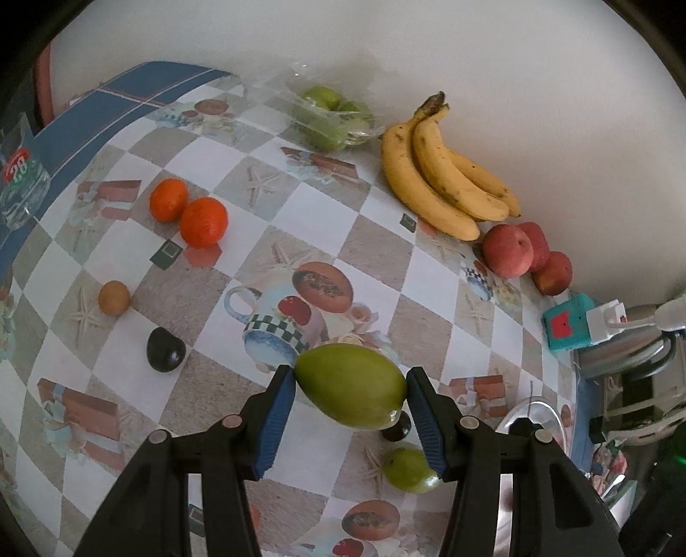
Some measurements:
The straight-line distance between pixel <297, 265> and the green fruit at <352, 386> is 13.4 cm.
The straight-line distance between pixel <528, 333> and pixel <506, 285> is 7.6 cm.
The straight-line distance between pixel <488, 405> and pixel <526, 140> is 36.3 cm.
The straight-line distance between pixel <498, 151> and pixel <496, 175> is 4.2 cm.
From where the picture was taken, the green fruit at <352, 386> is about 10.2 cm away.
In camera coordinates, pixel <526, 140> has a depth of 26.4 cm.
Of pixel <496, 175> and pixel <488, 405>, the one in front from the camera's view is pixel <488, 405>.
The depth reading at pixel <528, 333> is 30.7 cm.
